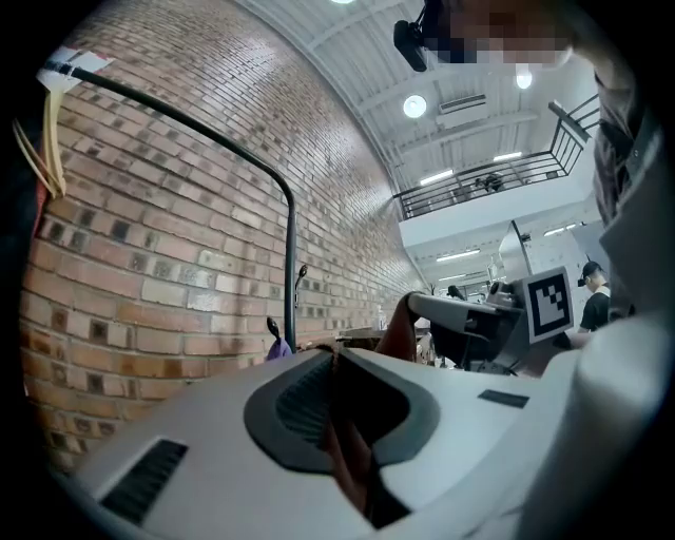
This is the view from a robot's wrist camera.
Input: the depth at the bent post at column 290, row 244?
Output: 38.7 centimetres
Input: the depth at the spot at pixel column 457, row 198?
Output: 292.9 centimetres
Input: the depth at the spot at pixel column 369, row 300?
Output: 123.8 centimetres
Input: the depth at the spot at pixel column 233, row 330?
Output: 40.9 centimetres
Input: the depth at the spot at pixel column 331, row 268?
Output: 89.3 centimetres
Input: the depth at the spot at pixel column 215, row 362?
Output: 33.9 centimetres
